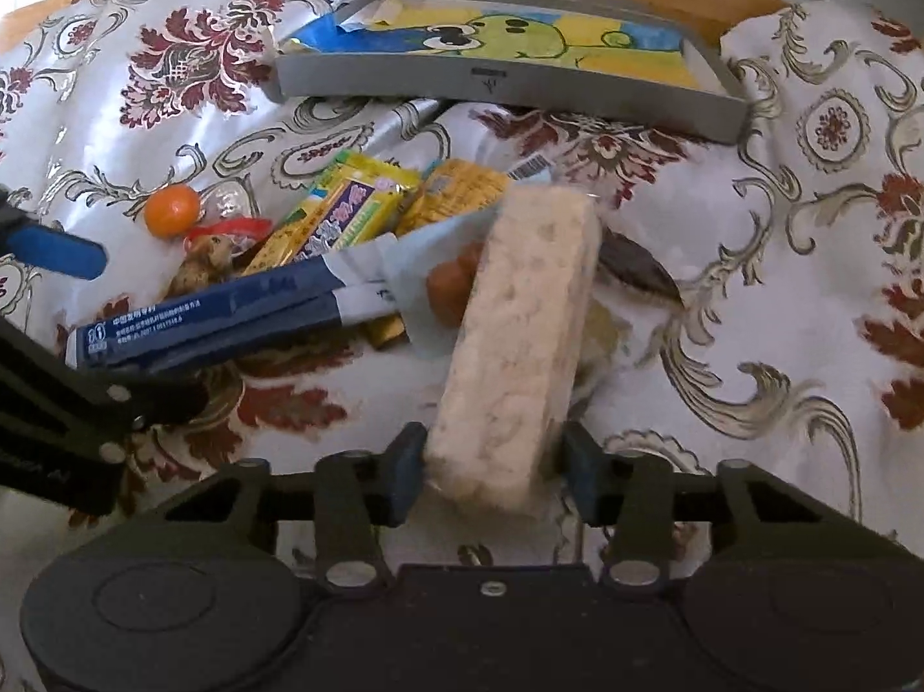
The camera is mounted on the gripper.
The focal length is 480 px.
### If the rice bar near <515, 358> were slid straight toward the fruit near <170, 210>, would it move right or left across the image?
left

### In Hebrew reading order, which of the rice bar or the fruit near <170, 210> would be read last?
the fruit

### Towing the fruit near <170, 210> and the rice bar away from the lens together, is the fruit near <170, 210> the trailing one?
no

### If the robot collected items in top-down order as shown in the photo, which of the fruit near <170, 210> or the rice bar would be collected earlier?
the fruit

